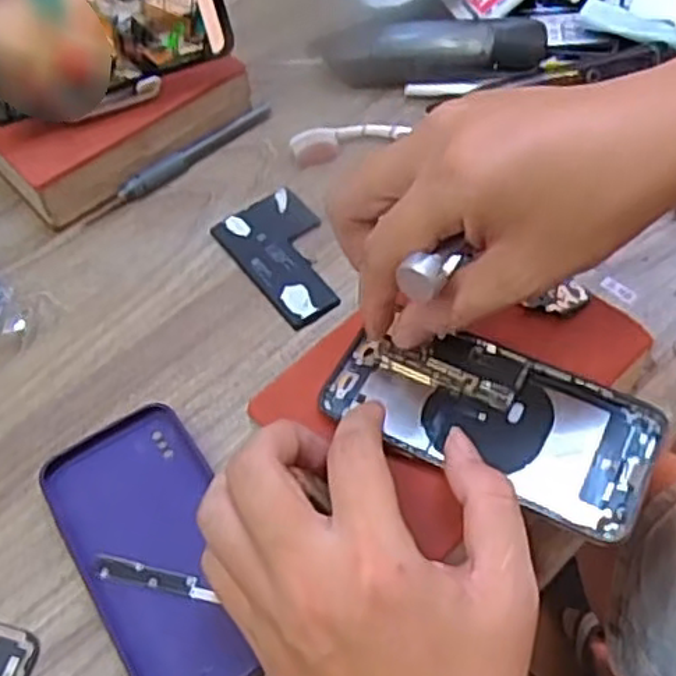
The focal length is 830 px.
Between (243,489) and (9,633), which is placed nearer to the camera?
(243,489)

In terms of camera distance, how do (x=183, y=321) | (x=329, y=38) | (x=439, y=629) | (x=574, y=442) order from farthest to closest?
(x=329, y=38) > (x=183, y=321) > (x=574, y=442) > (x=439, y=629)

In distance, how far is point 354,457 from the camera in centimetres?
30.7

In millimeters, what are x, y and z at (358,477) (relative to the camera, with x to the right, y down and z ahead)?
(8, 50, 301)

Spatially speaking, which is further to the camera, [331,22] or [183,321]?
[331,22]

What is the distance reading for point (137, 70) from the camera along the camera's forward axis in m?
0.501

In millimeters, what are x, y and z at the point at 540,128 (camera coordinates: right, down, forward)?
(74, -76, 302)

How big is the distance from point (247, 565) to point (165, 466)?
120 millimetres

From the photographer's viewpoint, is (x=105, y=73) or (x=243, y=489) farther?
(x=105, y=73)

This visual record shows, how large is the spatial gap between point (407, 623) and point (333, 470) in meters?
0.062

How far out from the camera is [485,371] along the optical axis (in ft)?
1.238

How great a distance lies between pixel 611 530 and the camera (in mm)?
333

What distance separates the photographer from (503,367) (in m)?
0.379

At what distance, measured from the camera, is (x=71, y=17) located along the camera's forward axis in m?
0.474

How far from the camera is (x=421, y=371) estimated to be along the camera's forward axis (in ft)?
1.256

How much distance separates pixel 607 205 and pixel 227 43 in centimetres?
29.7

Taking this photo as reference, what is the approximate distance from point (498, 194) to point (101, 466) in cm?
23.6

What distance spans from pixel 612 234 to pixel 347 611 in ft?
0.548

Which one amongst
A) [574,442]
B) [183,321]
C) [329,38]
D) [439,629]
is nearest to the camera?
[439,629]

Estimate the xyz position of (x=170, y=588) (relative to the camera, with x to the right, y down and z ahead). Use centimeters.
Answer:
(-7.4, 11.1, 36.8)

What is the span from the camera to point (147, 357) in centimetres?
45.5

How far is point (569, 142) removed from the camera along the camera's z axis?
299 millimetres

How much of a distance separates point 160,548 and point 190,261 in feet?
0.595
